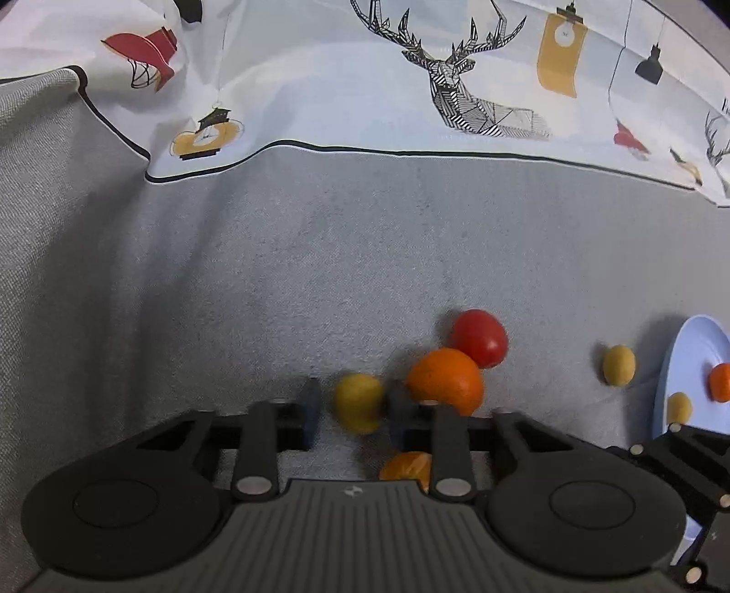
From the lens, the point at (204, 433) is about 0.078 metres away.
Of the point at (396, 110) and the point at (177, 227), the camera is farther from the point at (396, 110).
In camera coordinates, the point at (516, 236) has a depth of 0.217 metres.
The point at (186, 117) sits 0.242 metres from the camera.
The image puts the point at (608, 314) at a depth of 0.202 metres.
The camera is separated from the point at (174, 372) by 0.165 metres.
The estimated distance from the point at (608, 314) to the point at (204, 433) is 0.261 metres.
